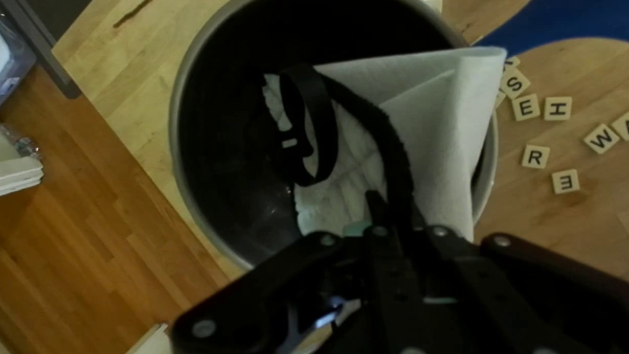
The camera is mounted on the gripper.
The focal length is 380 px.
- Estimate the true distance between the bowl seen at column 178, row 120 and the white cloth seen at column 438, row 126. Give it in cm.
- Straight-line distance, the bowl seen at column 178, row 120 to the white cloth seen at column 438, row 126: 18.0 cm.
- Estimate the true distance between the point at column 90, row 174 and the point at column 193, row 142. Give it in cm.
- Straight-line distance, the point at column 90, row 174 to the point at column 193, row 142: 157.1 cm.
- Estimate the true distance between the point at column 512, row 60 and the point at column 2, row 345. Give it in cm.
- Straight-line distance, the point at column 512, row 60 to the point at column 2, row 345: 271.9 cm.
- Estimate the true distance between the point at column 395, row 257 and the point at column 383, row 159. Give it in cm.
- Straight-line distance, the point at column 395, row 257 to the point at column 383, row 159: 6.8 cm.
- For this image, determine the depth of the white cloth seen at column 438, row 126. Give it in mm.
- The depth of the white cloth seen at column 438, row 126 is 153 mm.
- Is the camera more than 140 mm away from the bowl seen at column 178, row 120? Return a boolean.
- true
